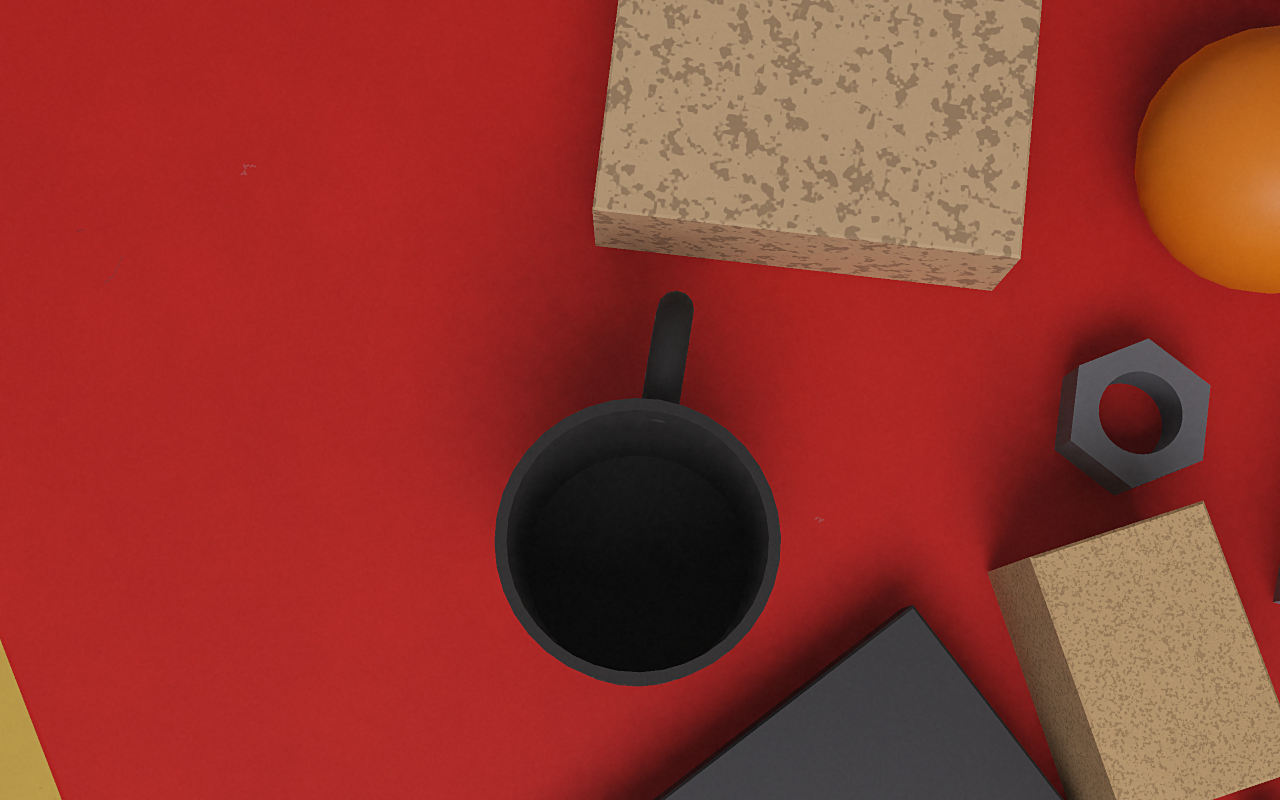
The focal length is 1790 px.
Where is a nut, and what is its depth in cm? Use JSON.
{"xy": [1169, 396], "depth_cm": 52.6}
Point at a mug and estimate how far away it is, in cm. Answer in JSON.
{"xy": [639, 530], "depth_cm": 52.9}
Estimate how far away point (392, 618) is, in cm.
52.8
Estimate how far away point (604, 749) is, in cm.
52.2
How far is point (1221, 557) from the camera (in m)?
0.47
